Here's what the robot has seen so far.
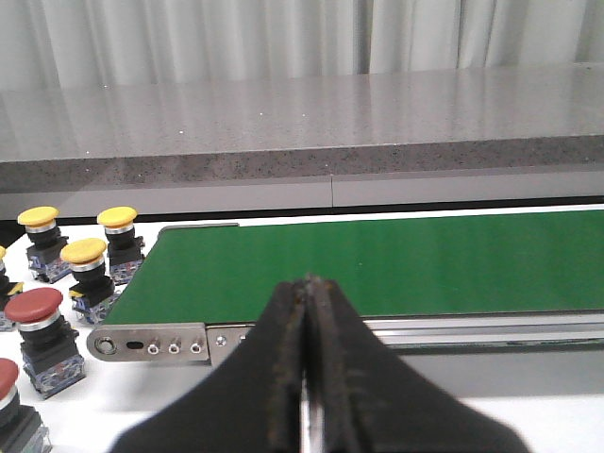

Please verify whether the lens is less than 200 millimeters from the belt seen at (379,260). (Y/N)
N
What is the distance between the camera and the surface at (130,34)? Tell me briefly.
1090 millimeters.
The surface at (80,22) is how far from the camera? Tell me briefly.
Roughly 1087 millimeters from the viewpoint.
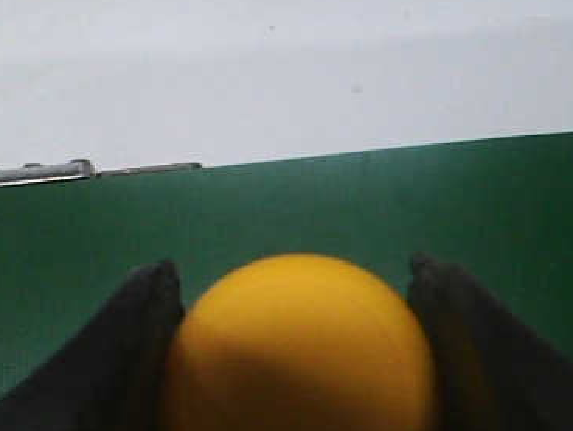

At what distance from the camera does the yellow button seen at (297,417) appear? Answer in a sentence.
It's 103 millimeters away.
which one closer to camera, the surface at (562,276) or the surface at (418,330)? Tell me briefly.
The surface at (418,330).
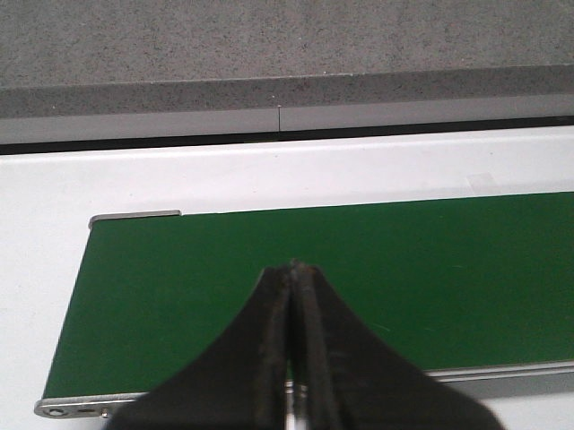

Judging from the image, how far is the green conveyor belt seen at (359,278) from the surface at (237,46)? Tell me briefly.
322 millimeters
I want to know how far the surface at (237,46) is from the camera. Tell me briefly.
About 523 millimeters from the camera.
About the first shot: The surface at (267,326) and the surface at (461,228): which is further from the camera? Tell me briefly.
the surface at (461,228)
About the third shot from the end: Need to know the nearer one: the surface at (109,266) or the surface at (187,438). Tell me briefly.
Should be the surface at (187,438).
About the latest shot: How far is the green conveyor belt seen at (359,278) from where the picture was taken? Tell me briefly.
Somewhere near 345 millimeters.
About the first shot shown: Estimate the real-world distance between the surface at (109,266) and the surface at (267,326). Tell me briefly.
Roughly 437 millimeters.
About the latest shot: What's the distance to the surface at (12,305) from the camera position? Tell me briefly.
Somewhere near 406 millimeters.
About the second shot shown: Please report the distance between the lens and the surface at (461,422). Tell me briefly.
Maybe 101 millimeters.
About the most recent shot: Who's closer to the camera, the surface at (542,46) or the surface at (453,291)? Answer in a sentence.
Pretty sure it's the surface at (453,291).
